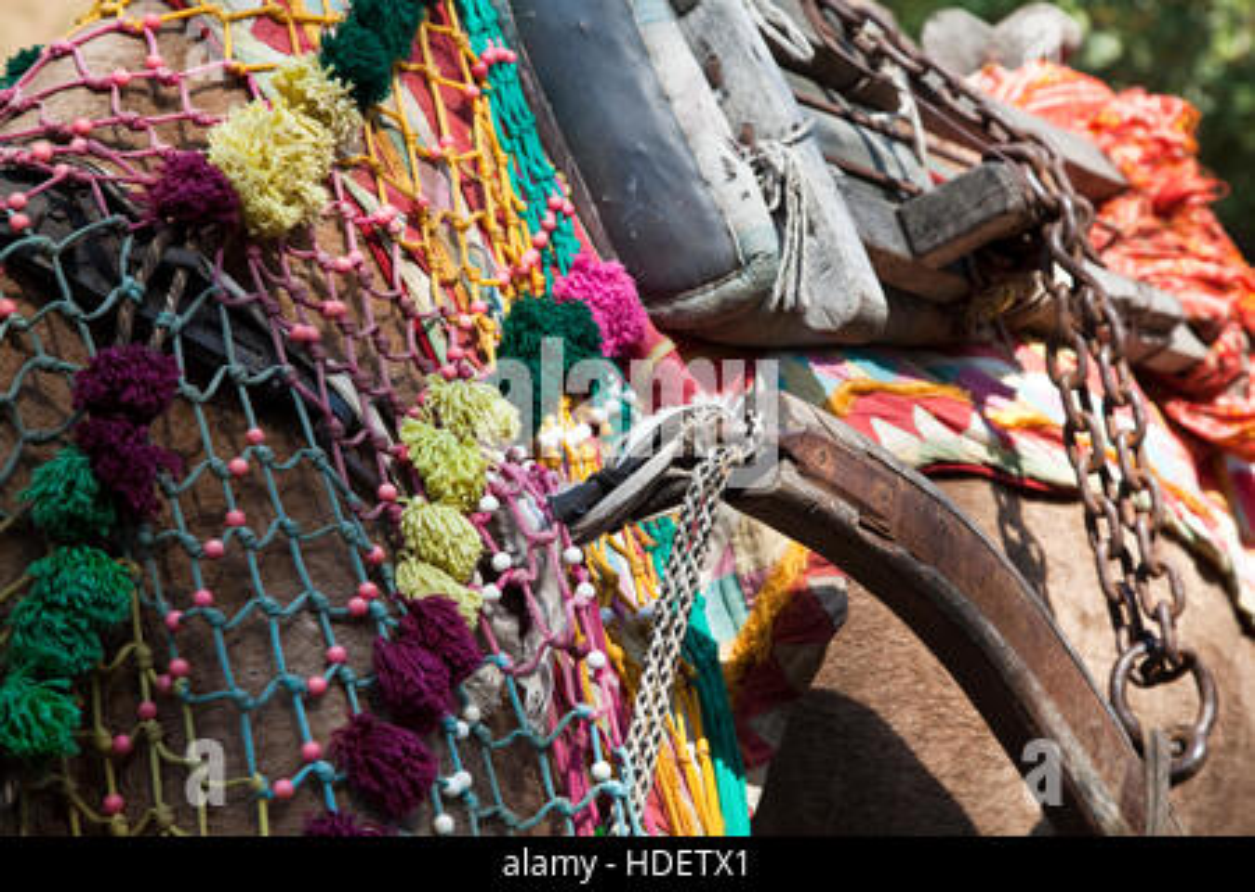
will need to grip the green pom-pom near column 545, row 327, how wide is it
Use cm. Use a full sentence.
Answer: The green pom-pom near column 545, row 327 is roughly 5.3 centimetres across.
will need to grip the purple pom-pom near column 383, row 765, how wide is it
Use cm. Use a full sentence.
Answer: The purple pom-pom near column 383, row 765 is roughly 4.7 centimetres across.
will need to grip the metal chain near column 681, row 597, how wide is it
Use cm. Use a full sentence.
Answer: The metal chain near column 681, row 597 is roughly 1.7 centimetres across.
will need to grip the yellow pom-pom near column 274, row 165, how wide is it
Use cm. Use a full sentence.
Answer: The yellow pom-pom near column 274, row 165 is roughly 6.1 centimetres across.
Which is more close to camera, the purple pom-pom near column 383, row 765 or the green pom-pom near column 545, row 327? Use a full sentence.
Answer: Comparing the purple pom-pom near column 383, row 765 and the green pom-pom near column 545, row 327, the smaller distance from the camera belongs to the purple pom-pom.
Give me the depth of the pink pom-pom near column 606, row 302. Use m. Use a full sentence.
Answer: Relative to the camera, the pink pom-pom near column 606, row 302 sits at a depth of 1.281 metres.
